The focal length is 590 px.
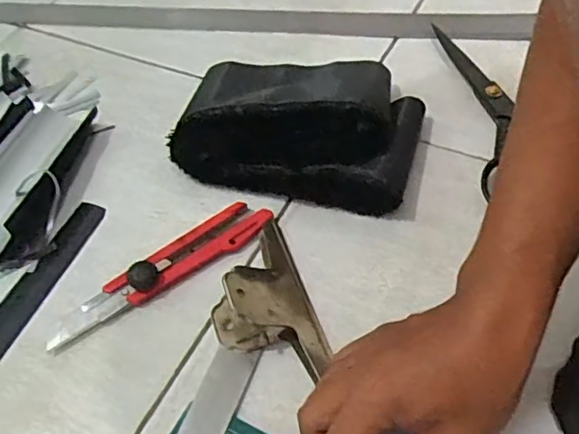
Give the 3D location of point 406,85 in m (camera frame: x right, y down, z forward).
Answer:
(0.112, -0.125, 0.557)

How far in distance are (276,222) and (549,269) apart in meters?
0.219

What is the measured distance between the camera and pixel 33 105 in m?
0.531

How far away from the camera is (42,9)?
2.158 feet

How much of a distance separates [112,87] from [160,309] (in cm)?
25.5

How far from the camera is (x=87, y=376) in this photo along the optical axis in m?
0.391

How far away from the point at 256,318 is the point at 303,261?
78 millimetres

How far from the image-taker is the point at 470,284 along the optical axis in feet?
1.042

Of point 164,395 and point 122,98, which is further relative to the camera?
point 122,98

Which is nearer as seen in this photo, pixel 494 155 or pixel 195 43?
pixel 494 155

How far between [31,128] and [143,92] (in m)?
0.109

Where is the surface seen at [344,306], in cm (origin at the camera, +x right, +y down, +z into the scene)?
(3.9, 6.3, 41.3)

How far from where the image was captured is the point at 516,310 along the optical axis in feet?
0.955

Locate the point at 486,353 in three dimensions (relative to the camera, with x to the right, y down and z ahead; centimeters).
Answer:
(9.7, 6.8, 28.9)

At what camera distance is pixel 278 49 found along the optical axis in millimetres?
602

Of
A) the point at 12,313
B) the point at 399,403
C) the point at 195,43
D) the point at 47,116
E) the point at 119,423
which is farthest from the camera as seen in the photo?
the point at 195,43

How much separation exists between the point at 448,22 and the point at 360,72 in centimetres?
15.3

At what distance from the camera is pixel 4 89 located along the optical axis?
560 millimetres

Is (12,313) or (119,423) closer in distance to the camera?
(119,423)

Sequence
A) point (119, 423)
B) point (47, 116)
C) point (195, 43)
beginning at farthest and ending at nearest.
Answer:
point (195, 43) > point (47, 116) > point (119, 423)

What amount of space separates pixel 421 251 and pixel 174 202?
0.200m

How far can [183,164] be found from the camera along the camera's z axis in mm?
475

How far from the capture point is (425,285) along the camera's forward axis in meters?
0.415
